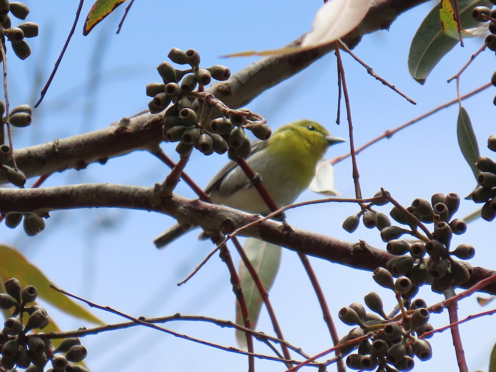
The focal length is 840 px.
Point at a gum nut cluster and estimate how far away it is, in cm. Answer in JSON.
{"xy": [190, 109], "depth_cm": 42.4}
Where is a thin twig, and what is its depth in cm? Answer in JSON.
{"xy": [373, 72], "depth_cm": 45.9}
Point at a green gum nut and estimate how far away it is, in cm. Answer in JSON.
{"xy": [400, 265], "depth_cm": 42.1}
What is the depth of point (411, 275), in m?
0.423
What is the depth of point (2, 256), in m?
0.585
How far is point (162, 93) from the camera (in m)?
0.430
